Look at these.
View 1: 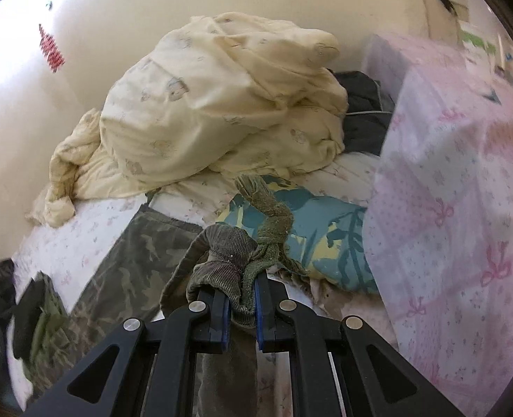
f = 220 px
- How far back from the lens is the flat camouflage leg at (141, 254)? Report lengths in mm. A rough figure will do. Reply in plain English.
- The camera is 384 mm from the flat camouflage leg at (141, 254).
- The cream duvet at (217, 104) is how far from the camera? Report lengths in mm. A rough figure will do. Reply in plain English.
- It's roughly 251 mm from the lens.
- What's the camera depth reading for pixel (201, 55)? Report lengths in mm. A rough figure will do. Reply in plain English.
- That's 249 mm.
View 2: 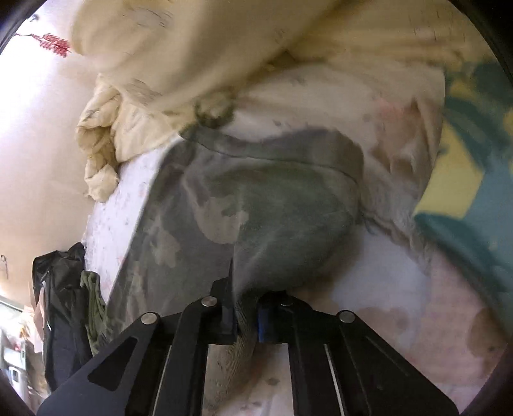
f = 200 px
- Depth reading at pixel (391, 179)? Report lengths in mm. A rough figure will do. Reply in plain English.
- Estimated at 72 mm.
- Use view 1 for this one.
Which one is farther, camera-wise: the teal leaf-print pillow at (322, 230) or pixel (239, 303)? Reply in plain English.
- It's the teal leaf-print pillow at (322, 230).
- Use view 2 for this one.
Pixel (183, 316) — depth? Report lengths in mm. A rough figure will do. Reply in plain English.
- Its depth is about 67 mm.
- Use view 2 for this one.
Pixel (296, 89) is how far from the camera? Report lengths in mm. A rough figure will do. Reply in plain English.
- Around 143 mm.
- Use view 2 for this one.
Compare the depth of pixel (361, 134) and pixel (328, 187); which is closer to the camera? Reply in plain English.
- Pixel (328, 187) is in front.
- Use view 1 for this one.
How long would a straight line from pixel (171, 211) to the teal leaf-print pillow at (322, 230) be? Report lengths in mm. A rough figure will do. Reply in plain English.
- I get 337 mm.
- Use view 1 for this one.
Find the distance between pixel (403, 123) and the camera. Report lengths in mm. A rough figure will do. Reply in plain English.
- I'd estimate 161 mm.
